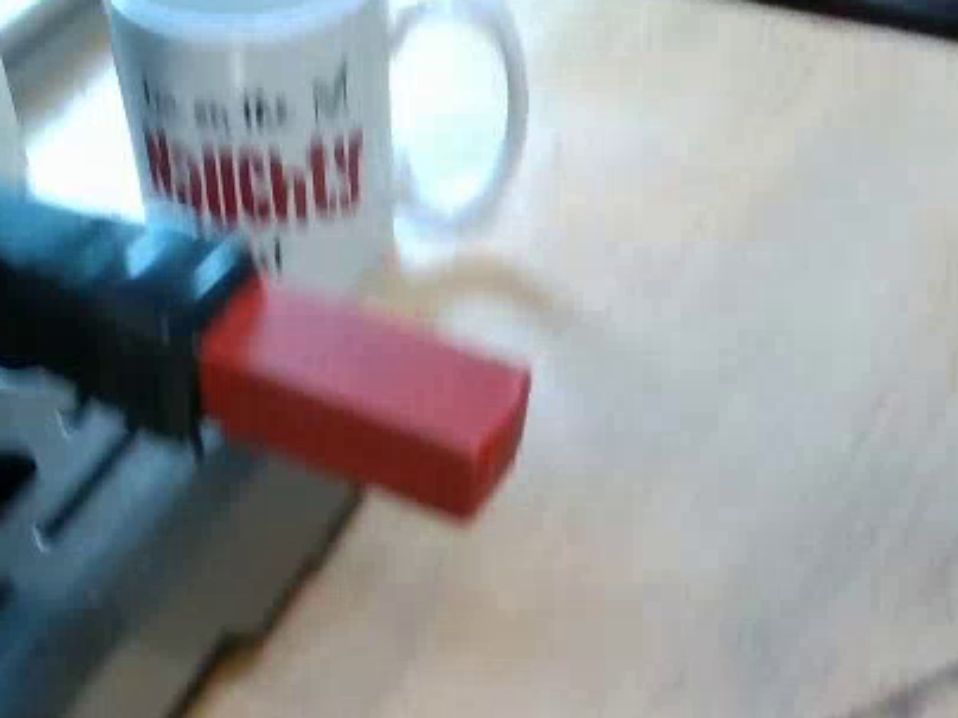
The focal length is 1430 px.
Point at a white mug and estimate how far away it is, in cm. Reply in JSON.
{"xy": [252, 43], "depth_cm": 38.9}
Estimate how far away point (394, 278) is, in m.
0.470
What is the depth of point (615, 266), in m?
0.471
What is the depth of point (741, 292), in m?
0.461
